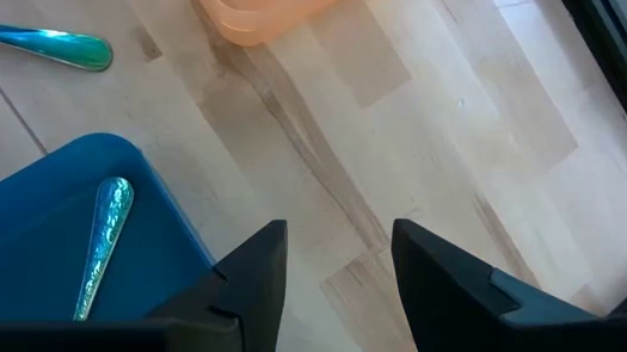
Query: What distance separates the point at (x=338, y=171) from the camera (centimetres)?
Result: about 25.6 centimetres
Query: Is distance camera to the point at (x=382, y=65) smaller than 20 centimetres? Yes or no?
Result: no
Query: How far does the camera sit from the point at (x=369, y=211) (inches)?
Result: about 10.2 inches
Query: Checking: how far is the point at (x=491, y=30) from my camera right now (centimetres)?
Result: about 28.5 centimetres
